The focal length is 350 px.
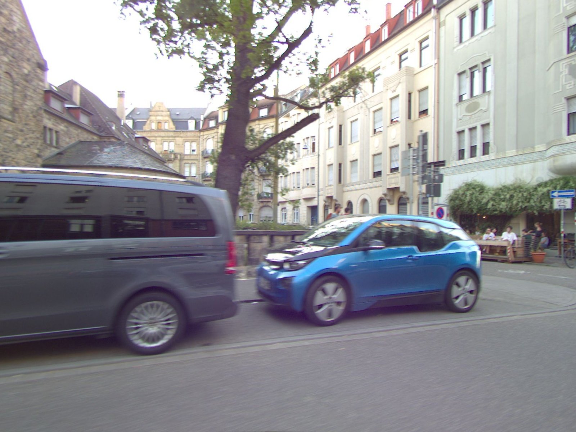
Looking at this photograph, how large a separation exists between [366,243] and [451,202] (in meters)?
18.8

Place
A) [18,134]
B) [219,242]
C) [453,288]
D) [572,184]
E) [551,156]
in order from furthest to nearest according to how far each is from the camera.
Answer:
[18,134]
[551,156]
[572,184]
[453,288]
[219,242]

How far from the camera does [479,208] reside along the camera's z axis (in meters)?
20.1

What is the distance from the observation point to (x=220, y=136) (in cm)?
1283

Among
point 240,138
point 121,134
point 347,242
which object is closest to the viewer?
point 347,242

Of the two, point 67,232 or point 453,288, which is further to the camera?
point 453,288

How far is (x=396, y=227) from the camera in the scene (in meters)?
6.17

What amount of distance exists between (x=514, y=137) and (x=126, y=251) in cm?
2177

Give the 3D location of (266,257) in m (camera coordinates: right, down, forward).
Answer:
(-0.35, 0.63, 5.61)

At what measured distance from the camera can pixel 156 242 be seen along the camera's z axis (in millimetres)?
3714

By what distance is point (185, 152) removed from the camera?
58948 mm

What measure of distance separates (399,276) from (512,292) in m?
3.56

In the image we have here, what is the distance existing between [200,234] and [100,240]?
103cm

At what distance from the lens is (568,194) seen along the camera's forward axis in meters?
15.9

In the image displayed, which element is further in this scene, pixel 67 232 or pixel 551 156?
pixel 551 156

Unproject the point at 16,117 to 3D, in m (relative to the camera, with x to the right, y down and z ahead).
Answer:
(-15.71, -5.44, 19.85)

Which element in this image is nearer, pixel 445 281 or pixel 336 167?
pixel 445 281

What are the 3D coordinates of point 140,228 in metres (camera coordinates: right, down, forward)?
(-1.55, 0.12, 3.67)

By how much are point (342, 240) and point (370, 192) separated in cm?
2668

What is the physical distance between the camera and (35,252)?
330cm

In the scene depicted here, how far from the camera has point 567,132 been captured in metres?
16.8

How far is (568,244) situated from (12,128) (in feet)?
97.1

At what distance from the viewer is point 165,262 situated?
380 centimetres
